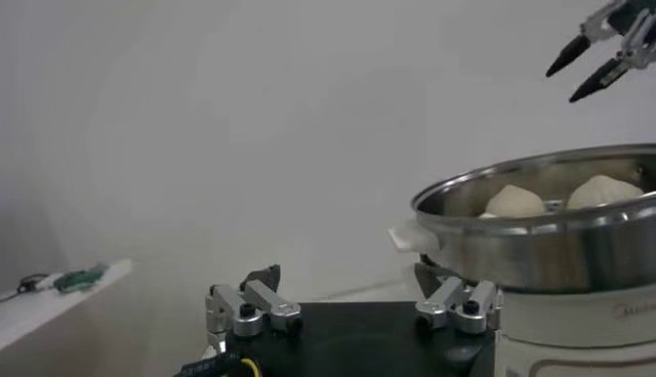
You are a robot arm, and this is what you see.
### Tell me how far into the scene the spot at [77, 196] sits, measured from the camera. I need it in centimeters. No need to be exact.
The depth is 72 cm.

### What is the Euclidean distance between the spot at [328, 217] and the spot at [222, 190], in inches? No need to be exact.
roughly 9 in

